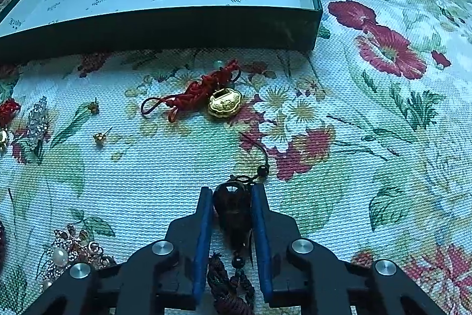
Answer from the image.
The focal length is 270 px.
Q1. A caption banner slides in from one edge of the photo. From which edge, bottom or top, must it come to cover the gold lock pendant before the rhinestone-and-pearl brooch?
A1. top

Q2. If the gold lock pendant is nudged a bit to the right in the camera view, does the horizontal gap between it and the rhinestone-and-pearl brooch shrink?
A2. no

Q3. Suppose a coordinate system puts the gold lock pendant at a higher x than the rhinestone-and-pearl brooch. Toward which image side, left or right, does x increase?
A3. right

